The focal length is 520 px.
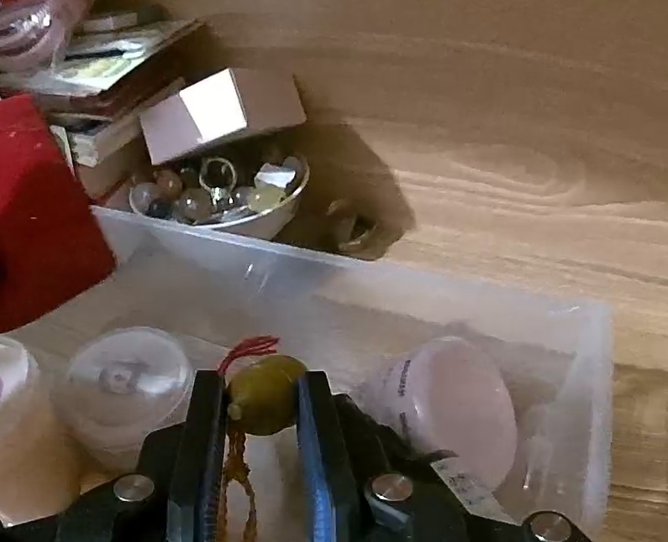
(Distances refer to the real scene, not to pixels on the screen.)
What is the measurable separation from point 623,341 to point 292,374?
0.227m

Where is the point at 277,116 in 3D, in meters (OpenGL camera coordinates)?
(-0.031, 0.088, -0.286)

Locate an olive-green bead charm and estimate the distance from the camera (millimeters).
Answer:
[263, 395], 114 millimeters

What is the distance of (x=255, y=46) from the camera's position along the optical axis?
0.303 meters

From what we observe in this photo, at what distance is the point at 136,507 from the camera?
7.0cm

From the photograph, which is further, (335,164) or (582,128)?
(335,164)

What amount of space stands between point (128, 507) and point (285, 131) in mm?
280

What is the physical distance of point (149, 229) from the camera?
0.229m

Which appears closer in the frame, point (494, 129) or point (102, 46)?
point (102, 46)

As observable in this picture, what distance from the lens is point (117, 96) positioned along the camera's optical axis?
254mm

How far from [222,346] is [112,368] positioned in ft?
0.218

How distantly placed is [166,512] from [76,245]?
0.073 meters

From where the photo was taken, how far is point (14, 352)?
0.174 meters

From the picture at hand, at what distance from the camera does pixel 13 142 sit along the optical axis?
127 mm

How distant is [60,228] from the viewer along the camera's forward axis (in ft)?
0.390

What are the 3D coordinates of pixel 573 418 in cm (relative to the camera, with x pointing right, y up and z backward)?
(8.9, -5.3, -17.0)

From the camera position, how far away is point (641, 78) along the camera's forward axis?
0.235 m

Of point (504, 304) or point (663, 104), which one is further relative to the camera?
point (663, 104)
